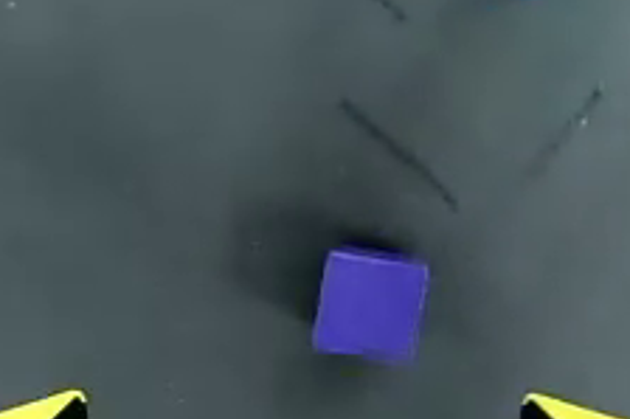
### What would you say the width of the purple cube is?
30 mm.

